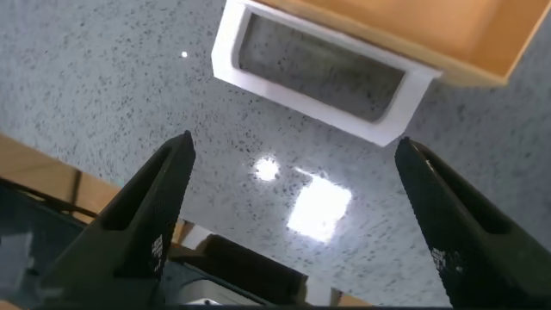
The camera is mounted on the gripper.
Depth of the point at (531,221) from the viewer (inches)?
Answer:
That's 8.5 inches.
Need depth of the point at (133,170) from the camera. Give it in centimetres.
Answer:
Maybe 27.7 centimetres.
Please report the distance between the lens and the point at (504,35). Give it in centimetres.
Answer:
I'd say 16.6 centimetres.
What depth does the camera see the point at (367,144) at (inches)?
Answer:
About 9.0 inches.
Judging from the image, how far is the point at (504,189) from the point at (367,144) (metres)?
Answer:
My estimate is 0.109 metres.
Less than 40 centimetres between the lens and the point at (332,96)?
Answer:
Yes
